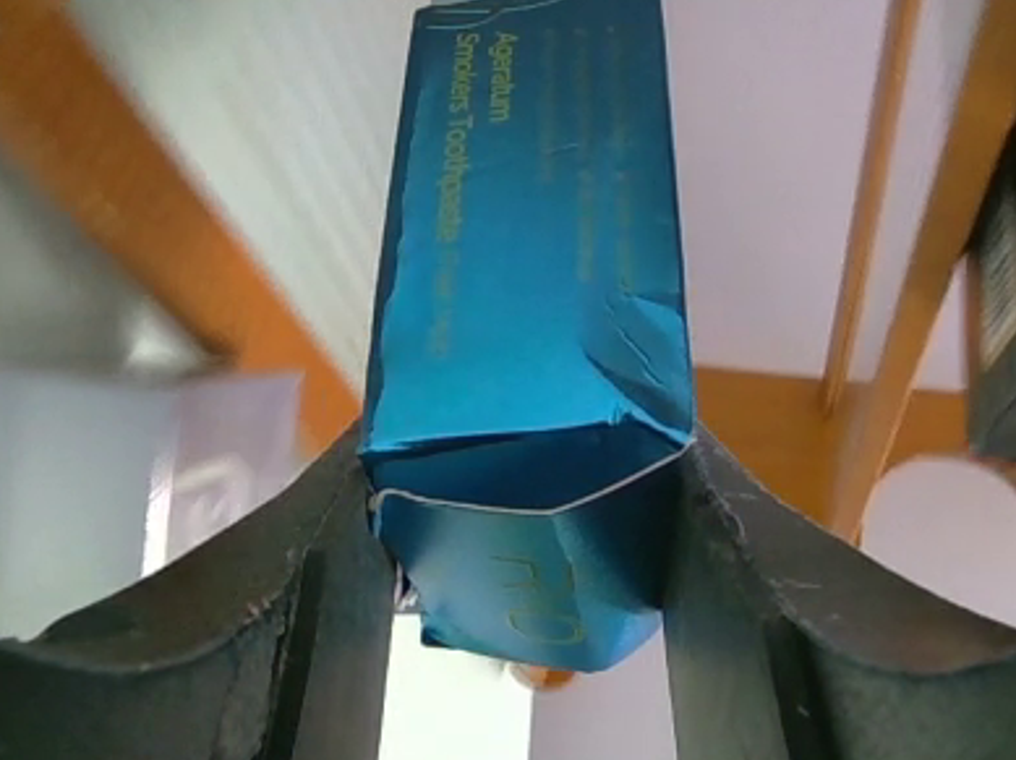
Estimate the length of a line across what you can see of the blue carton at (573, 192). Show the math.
Actual size ≈ 3.7 cm
Edges: (393, 175), (674, 203)
Apparent size = √((674 - 393)² + (203 - 175)²) = 282 px
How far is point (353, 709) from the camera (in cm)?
9.7
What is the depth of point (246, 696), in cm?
6.3
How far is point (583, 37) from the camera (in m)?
0.150
